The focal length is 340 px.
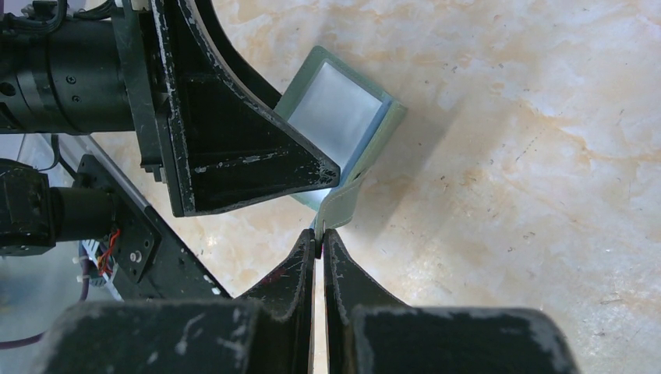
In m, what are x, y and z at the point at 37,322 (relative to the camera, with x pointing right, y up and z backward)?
(-0.455, -0.206, -0.517)

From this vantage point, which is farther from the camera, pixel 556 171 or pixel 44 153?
pixel 44 153

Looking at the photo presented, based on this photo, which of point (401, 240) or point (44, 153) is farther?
point (44, 153)

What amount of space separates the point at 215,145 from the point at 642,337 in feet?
0.781

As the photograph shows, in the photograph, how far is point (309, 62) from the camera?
23.4 cm

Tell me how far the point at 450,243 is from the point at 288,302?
0.574ft

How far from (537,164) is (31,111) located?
267 millimetres

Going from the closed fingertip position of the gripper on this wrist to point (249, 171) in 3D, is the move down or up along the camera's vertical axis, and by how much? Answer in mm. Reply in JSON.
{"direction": "up", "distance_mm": 29}

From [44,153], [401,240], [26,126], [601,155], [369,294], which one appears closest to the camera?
[369,294]

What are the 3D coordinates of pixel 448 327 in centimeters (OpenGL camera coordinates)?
(1.1, -1.3, -3.2)

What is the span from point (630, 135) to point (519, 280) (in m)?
0.099

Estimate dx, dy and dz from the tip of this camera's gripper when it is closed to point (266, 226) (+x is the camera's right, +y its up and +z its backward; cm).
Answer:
(-5.4, -1.3, -15.4)

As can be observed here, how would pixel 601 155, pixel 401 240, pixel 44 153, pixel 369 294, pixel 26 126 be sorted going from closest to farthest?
pixel 369 294 → pixel 26 126 → pixel 601 155 → pixel 401 240 → pixel 44 153

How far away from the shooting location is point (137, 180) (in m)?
0.407

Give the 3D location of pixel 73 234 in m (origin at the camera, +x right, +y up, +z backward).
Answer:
(-0.288, -0.051, -0.373)

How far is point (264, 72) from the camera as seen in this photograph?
0.309m

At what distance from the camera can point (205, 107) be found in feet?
0.484

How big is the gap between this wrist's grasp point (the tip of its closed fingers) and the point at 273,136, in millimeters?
54

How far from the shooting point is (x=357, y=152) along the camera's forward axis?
21.2 centimetres

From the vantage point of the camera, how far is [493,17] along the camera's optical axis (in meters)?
0.214

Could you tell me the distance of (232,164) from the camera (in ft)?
0.528

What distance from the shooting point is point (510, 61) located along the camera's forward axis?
0.209m

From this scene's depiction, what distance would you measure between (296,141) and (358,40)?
0.449 ft

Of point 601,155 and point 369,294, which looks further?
point 601,155

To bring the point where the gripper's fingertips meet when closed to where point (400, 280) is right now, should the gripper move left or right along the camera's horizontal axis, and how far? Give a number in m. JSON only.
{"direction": "right", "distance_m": 0.053}

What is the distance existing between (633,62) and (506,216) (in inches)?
4.10

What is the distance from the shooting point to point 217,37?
0.224 meters
